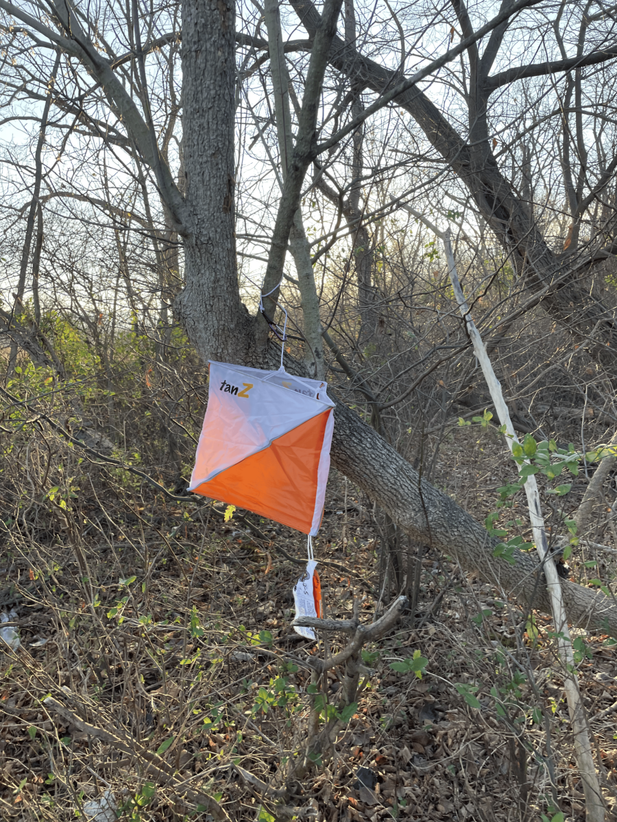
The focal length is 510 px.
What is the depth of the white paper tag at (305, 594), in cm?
218.9
